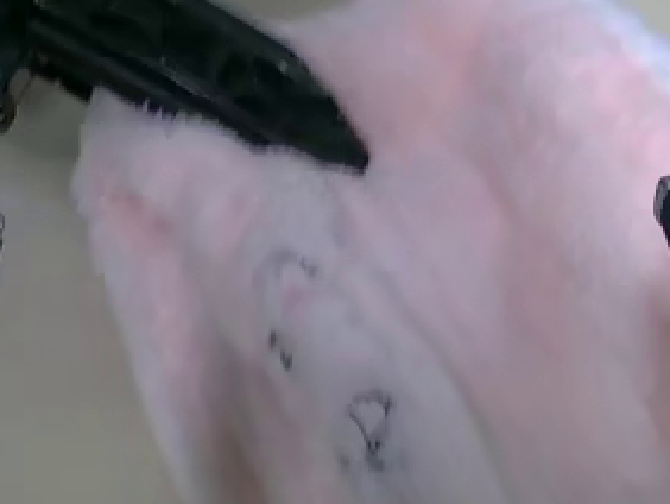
Query: Report the depth value at point <445, 257>. (in metres) Leave out the unit.
Result: 0.175
Query: I need to know if point <93, 231> is closer than 0.3 m to the camera. (yes/no)
Result: yes
Query: What's the depth to point <100, 360> (metres)? Leave out the unit.
Result: 0.180
Query: depth from camera for point <84, 96>
(in metres) Leave out the unit.
Result: 0.203
Query: Find the real distance, not the image one, between point <445, 257> and point <100, 360>. (in metres) Leave out the unit.
Result: 0.068
Query: Is point <46, 227> nearer the camera than point <243, 300> is? (yes/no)
Result: no
